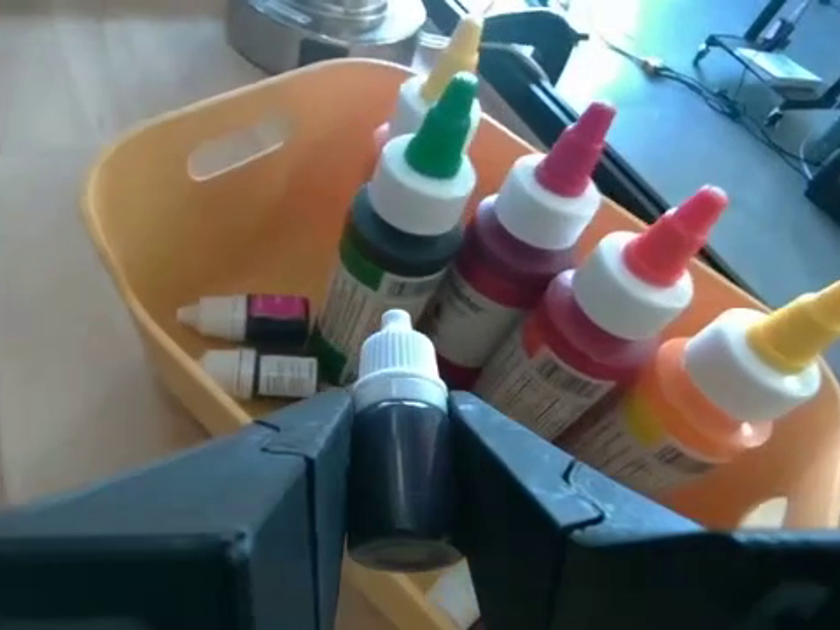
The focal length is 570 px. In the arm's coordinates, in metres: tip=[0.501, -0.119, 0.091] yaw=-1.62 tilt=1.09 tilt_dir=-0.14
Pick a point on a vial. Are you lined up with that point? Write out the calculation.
Vial: at (396, 436)
Spot straight below the gripper: (403, 414)
Gap right in the picture ≈ -0.004 m
Gap up in the picture ≈ -0.011 m
Picture right, in the arm's axes = (cos(yaw), sin(yaw)) = (cos(-1.62), sin(-1.62)) = (-0.049, -0.999)
Picture up, in the arm's axes = (-sin(yaw), cos(yaw)) = (0.999, -0.049)
Move = gap right × picture right + gap up × picture up = -0.004 × (-0.049, -0.999) + (-0.011) × (0.999, -0.049) = (-0.011, 0.005) m
New position = tip + move = (0.501, -0.119) + (-0.011, 0.005) = (0.490, -0.114) m
Length of the move = √((-0.011)² + 0.005²) = 0.012 m
Lined up (within 0.02 m)? 0.012 < 0.02, so yes
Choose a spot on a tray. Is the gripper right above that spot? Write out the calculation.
Tray: at (158, 193)
Spot straight below the gripper: (403, 414)
Gap right in the picture ≈ -0.066 m
Gap up in the picture ≈ 0.087 m
Picture right, in the arm's axes = (cos(yaw), sin(yaw)) = (cos(-1.62), sin(-1.62)) = (-0.049, -0.999)
Picture up, in the arm's axes = (-sin(yaw), cos(yaw)) = (0.999, -0.049)
Move = gap right × picture right + gap up × picture up = -0.066 × (-0.049, -0.999) + 0.087 × (0.999, -0.049) = (0.090, 0.062) m
New position = tip + move = (0.501, -0.119) + (0.090, 0.062) = (0.591, -0.057) m
Length of the move = √(0.090² + 0.062²) = 0.109 m
Lined up (within 0.02 m)? 0.109 ≥ 0.02, so no
